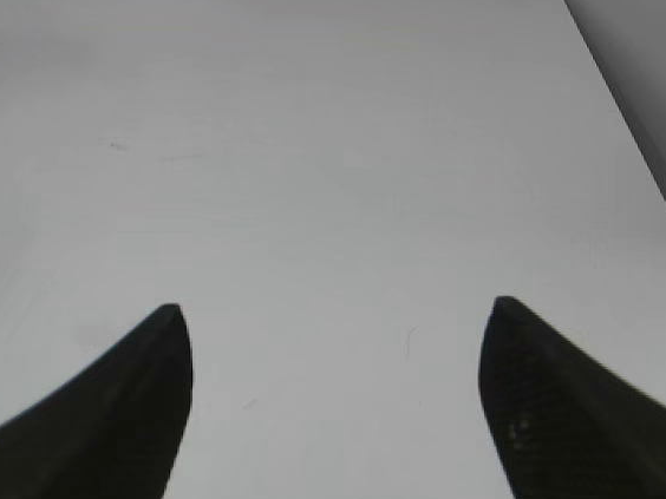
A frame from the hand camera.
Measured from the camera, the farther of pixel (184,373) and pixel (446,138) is pixel (446,138).
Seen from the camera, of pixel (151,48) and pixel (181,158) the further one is pixel (151,48).
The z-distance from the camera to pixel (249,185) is 17 in.
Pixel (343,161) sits 17 in from the camera.
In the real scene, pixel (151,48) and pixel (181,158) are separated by 6 in, point to point.
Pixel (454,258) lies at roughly 15 in from the camera.
